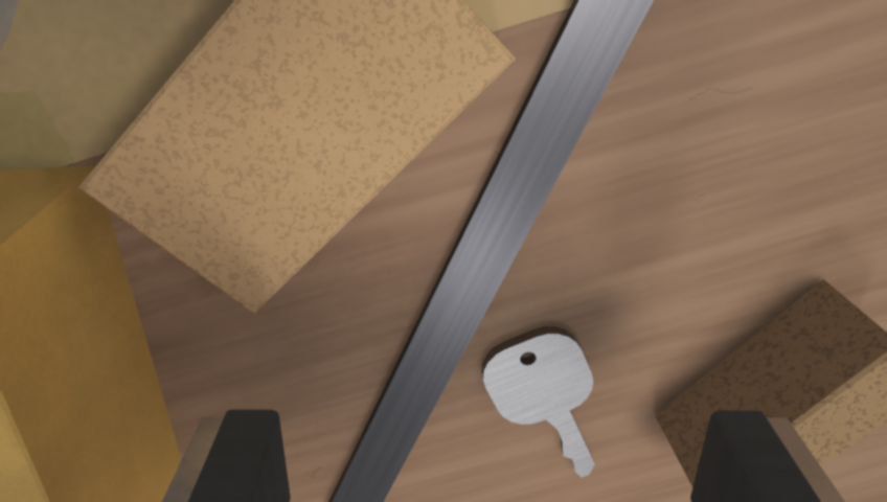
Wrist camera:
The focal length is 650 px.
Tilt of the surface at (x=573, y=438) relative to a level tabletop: 0°
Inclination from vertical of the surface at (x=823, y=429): 90°
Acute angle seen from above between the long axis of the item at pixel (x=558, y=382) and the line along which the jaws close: 65°
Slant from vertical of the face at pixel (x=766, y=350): 0°
